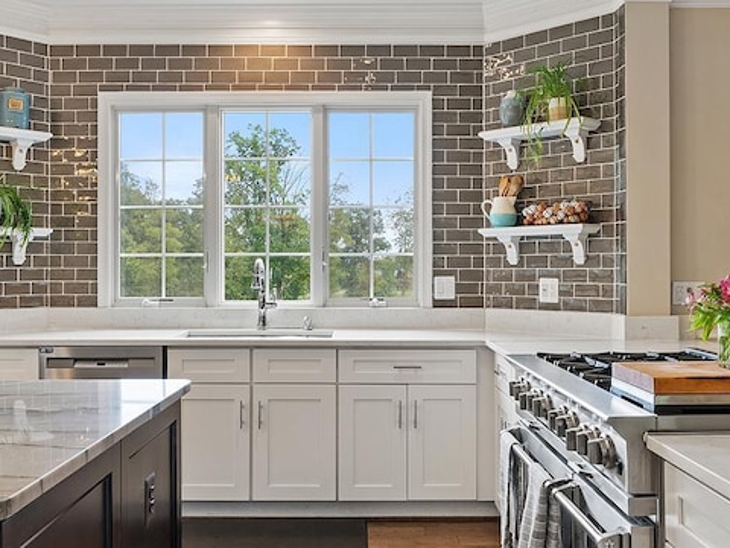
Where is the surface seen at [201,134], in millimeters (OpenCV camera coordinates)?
(-913, -777, 4358)

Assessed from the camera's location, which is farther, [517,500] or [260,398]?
[260,398]

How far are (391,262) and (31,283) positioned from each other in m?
1.98

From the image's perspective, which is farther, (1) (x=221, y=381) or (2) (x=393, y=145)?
(2) (x=393, y=145)

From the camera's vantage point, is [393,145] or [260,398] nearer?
[260,398]

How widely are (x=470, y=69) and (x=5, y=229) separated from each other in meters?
2.58

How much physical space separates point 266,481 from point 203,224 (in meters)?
1.49

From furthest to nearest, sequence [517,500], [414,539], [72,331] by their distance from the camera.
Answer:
[72,331] > [414,539] > [517,500]

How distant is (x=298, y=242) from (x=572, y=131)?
1.58 m

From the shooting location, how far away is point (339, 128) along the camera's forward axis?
14.3 ft

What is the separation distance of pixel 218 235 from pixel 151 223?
39cm

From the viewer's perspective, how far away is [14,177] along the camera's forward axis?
13.7ft

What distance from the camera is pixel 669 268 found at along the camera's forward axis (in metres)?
3.70

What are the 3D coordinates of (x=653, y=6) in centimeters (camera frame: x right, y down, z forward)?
(135, -125, 366)

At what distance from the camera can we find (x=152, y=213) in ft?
14.4

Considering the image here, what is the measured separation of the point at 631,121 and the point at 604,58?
0.37 m

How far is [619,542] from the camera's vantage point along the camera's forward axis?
5.82 ft

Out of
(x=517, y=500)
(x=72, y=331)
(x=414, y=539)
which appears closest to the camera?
(x=517, y=500)

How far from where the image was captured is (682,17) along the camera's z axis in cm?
373

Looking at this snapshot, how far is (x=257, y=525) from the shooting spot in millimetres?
3706

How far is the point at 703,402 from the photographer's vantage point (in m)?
1.82

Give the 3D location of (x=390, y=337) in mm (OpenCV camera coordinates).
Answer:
(122, 306, 3790)

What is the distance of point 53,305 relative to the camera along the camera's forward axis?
4.31m
